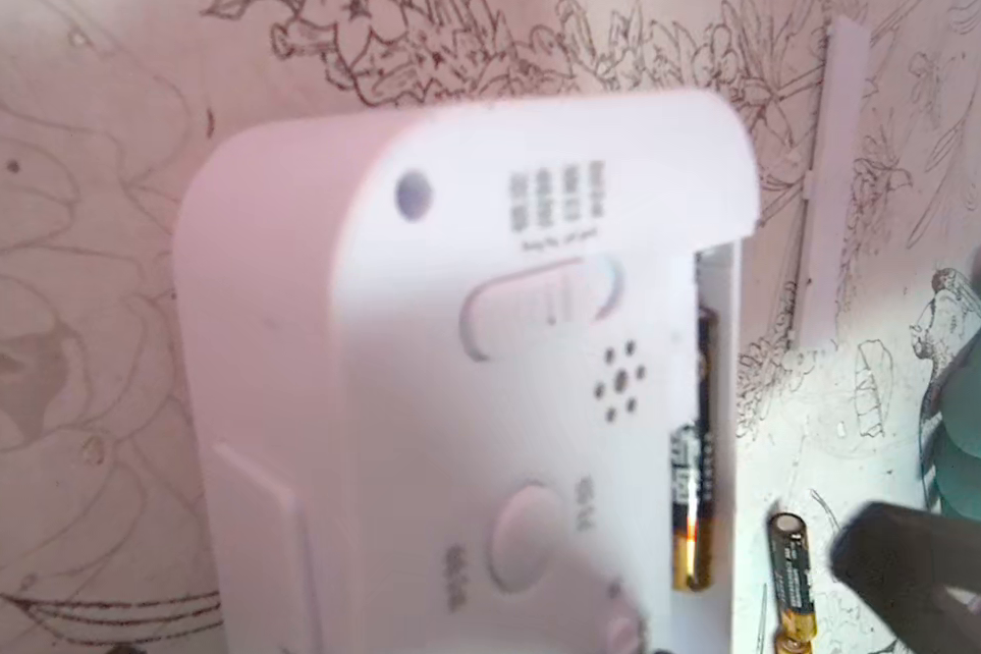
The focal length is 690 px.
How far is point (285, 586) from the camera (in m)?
0.075
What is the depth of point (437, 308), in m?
0.067
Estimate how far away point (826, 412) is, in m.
0.238
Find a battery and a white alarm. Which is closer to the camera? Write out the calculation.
Battery: pixel (788, 528), depth ≈ 21.8 cm
White alarm: pixel (449, 281), depth ≈ 6.7 cm
Comparison: 6.7 < 21.8
Closer: white alarm
